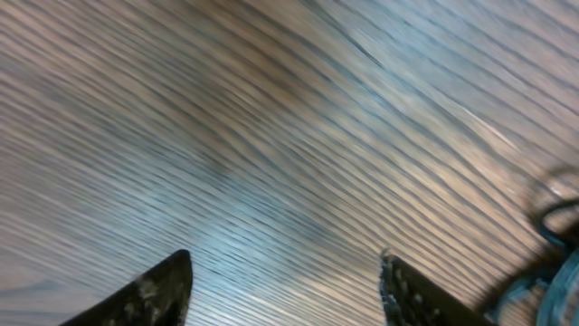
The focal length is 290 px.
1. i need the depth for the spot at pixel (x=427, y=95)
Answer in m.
0.112 m
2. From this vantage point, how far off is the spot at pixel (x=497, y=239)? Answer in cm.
13.6 cm
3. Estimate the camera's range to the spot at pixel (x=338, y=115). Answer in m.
0.114 m
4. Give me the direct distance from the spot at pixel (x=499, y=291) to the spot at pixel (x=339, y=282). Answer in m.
0.082 m
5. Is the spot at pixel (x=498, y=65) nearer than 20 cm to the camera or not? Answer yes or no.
yes
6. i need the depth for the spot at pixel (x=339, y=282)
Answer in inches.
5.6 in
